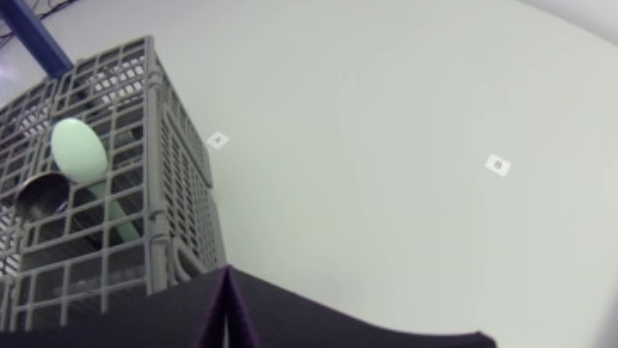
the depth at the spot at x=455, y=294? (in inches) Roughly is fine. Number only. 9
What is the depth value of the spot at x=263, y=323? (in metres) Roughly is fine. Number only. 0.06
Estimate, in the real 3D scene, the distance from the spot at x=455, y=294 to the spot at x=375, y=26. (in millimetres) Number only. 291
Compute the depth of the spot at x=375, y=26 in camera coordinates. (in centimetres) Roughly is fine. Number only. 40
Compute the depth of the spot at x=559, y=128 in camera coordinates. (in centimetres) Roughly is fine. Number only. 28
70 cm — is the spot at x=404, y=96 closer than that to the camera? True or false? true
